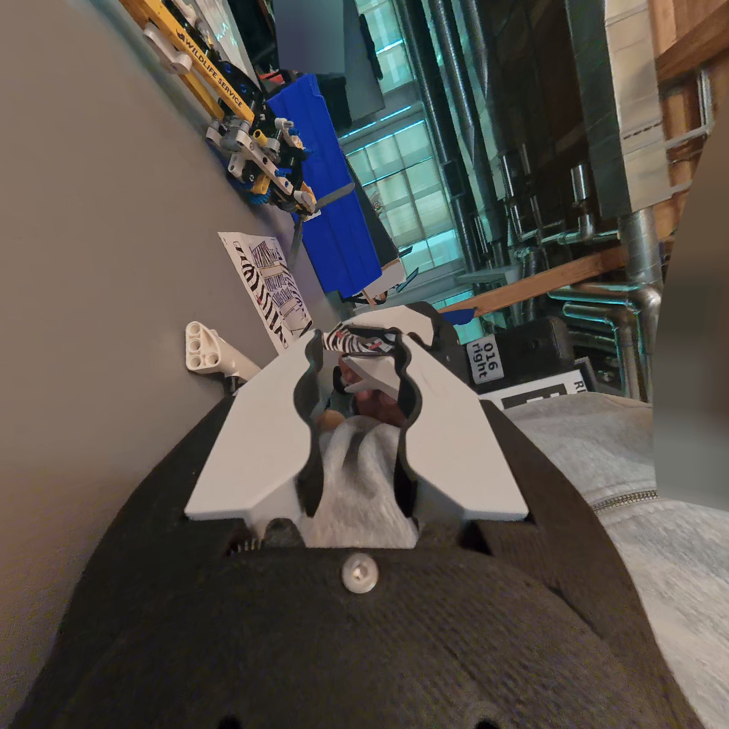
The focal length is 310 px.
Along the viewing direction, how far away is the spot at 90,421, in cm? Roughly 9.1 cm from the viewpoint.
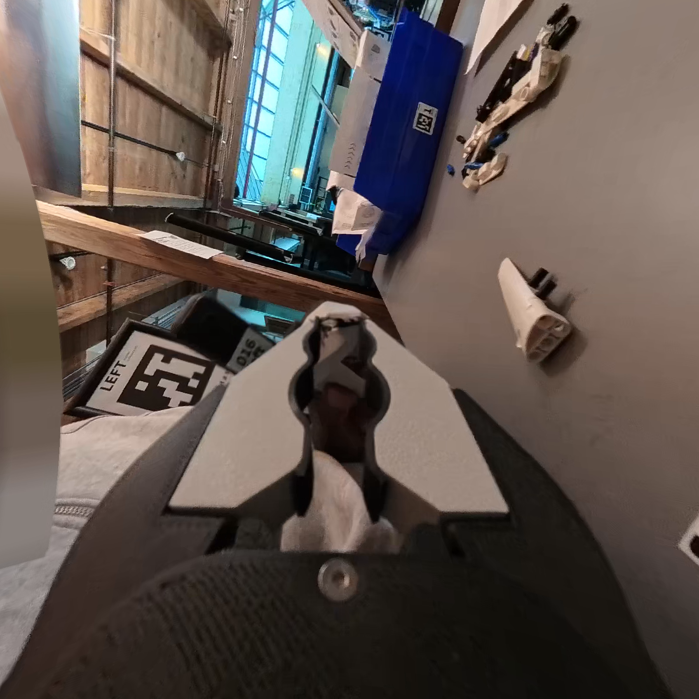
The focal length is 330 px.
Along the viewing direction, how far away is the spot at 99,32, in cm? Roughly 278.1 cm from the viewpoint.
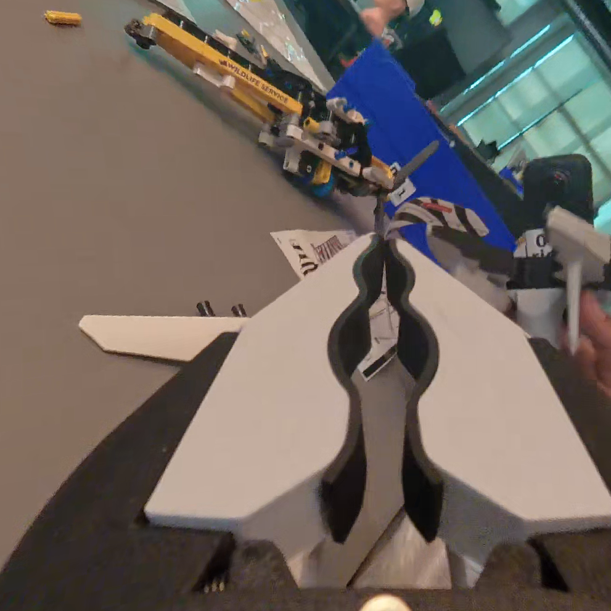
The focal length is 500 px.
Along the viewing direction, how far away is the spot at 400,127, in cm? Roughly 53.5 cm from the viewpoint.
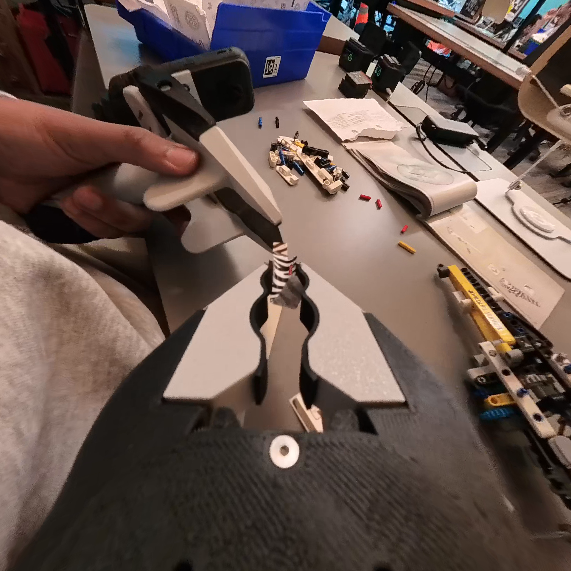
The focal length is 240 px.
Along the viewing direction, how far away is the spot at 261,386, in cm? Roughly 7.5 cm from the viewpoint.
